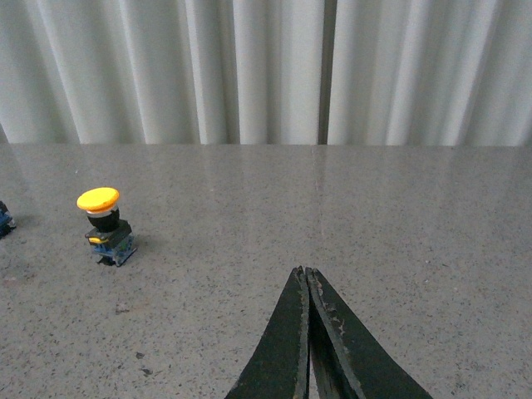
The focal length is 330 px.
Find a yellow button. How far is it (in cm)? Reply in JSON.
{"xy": [98, 199], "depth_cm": 31.3}
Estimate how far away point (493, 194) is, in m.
0.471
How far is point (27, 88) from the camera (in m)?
0.642
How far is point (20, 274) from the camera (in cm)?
33.2
